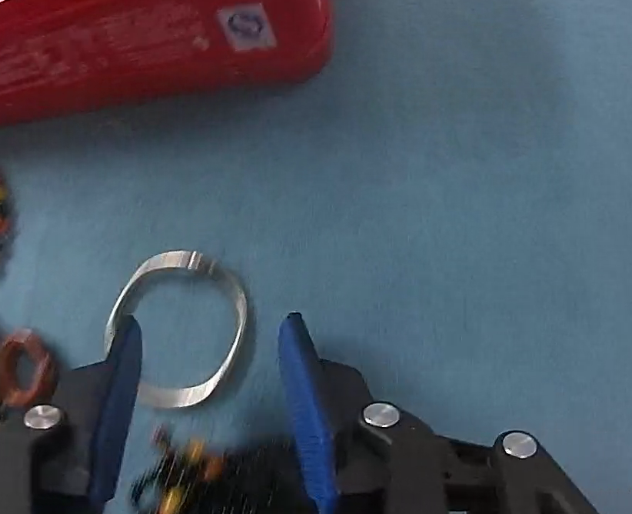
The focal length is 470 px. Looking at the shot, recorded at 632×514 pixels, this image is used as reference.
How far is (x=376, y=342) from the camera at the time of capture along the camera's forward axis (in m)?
0.132

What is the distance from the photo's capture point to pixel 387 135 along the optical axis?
149 mm

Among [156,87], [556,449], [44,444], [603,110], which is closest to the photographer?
[44,444]

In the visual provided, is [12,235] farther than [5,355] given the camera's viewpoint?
Yes

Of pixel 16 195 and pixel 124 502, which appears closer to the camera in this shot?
pixel 124 502

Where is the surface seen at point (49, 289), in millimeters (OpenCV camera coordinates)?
(-96, 14, 154)

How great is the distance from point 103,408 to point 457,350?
0.092m

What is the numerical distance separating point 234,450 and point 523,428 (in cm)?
8.3

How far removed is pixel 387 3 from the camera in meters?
0.165

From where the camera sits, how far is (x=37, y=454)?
63 millimetres

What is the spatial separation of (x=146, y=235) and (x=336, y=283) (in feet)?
0.219

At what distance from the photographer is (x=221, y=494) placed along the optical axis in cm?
11.6

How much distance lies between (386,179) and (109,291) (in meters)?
0.099

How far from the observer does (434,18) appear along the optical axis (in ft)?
0.523

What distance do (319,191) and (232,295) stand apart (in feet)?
0.137

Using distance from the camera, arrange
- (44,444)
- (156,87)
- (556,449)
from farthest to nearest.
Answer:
1. (156,87)
2. (556,449)
3. (44,444)

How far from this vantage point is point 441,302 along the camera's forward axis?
132 mm

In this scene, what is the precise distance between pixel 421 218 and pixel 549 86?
0.228 feet

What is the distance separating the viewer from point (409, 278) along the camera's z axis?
0.136 metres

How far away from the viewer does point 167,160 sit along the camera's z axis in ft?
0.528

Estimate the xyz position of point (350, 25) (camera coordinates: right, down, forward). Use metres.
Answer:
(0.017, -0.086, 0.165)

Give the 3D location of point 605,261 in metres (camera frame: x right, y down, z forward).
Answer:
(0.090, 0.004, 0.126)

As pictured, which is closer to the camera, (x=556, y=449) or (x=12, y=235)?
(x=556, y=449)
